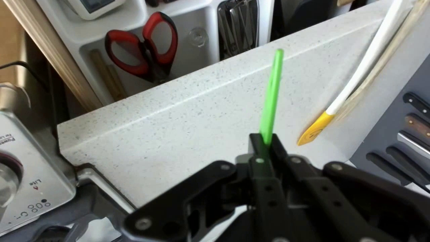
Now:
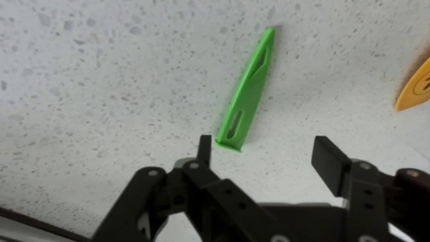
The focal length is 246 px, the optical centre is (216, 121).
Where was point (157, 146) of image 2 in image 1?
[192, 167]
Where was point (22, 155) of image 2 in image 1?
[145, 172]
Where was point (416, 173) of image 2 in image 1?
on the gripper
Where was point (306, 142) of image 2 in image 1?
hidden
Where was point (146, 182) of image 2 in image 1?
on the gripper
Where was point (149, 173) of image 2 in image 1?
on the gripper
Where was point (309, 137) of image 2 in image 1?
hidden
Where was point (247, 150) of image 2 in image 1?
hidden
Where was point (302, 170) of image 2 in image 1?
hidden
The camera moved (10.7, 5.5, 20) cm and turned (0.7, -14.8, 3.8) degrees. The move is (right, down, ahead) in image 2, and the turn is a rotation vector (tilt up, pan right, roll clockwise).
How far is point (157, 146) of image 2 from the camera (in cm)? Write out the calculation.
Same point in image 1: (192, 167)
Lens distortion: small
With the camera's turn undone = (192, 167) rotated by (-0.7, 14.8, -3.8) degrees = (259, 170)
Shift in x = 259 − 157 = 102 px
Pixels from centre = 259 − 216 = 43 px
Depth = (focal length × move right − pixels from centre × move ahead) / shift = (246 × 10.7 − 43 × 20) / 102 = (2632.2 − 860) / 102 = 1772.2 / 102 = 17.4 cm
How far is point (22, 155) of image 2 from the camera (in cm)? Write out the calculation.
Same point in image 1: (145, 172)
Lens distortion: small
With the camera's turn undone = (145, 172) rotated by (-0.7, 14.8, -3.8) degrees = (214, 176)
Shift in x = 214 − 22 = 192 px
Pixels from centre = 214 − 216 = -2 px
Depth = (focal length × move right − pixels from centre × move ahead) / shift = (246 × 10.7 − (-2) × 20) / 192 = (2632.2 − (-40)) / 192 = 2672.2 / 192 = 13.9 cm
